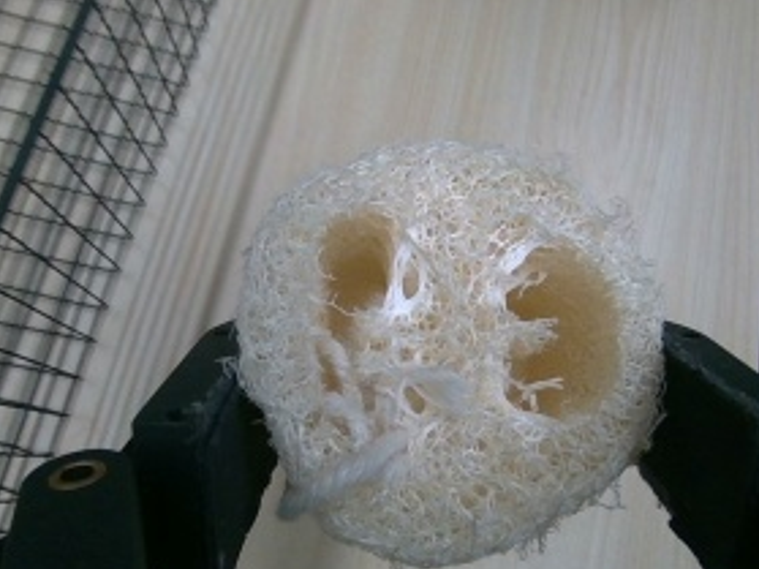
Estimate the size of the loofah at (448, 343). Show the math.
Real span ≈ 5.7 cm
Edges: (448, 142), (448, 562)
Apparent span = 562 − 142 = 420 px
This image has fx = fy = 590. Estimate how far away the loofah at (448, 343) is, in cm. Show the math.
Depth = focal length × real span ÷ apparent span = 590 × 5.7 ÷ 420 = 8.0 cm
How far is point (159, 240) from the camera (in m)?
0.22
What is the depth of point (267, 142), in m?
0.23
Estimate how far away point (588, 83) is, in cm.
25.1
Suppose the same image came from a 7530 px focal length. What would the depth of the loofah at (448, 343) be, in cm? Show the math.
Depth = focal length × real span ÷ apparent span = 7530 × 5.7 ÷ 420 = 102.2 cm
